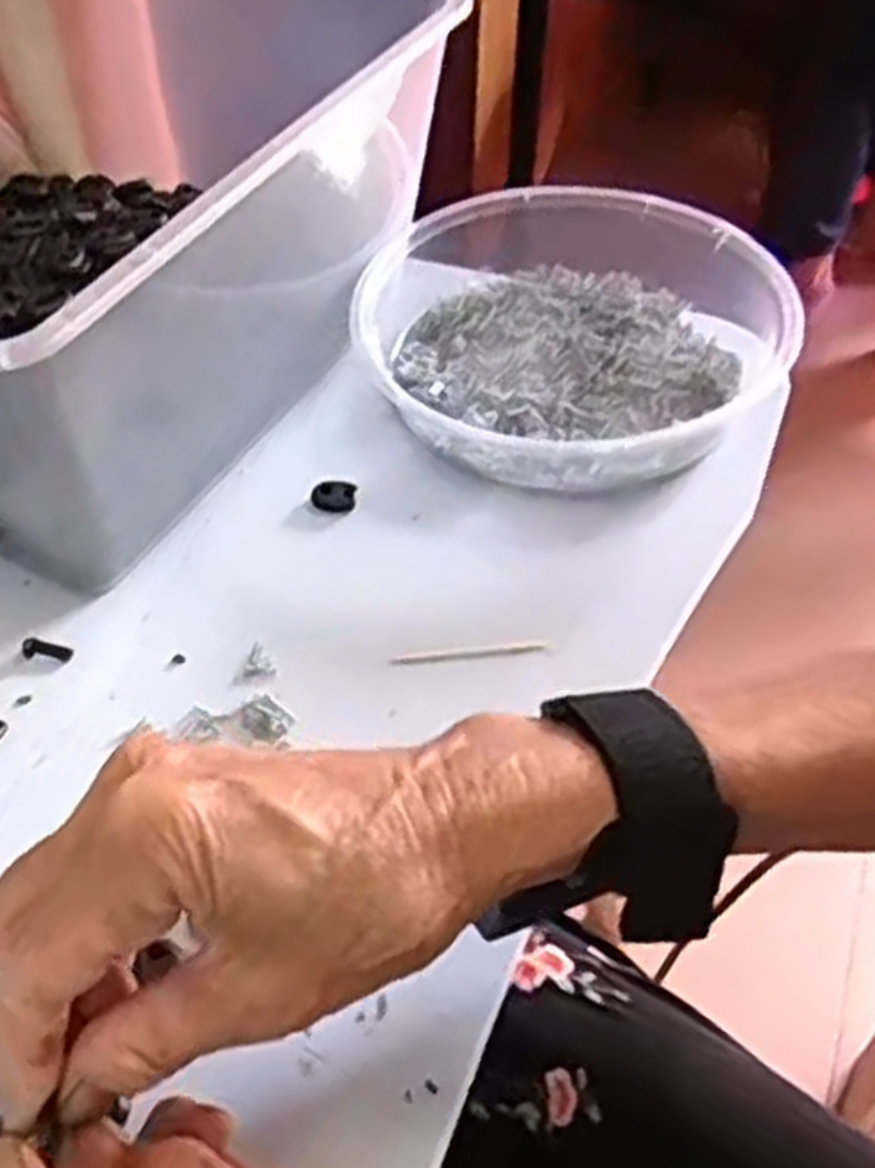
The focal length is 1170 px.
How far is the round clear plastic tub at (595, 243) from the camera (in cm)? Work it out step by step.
Opposite edges: (349, 333), (805, 333)
Real size ≈ 20.4 cm
Apparent size = 805 − 349 = 456 px
Distance from the camera = focal length × real size ÷ apparent size = 1170 × 20.4 ÷ 456 = 52.3 cm
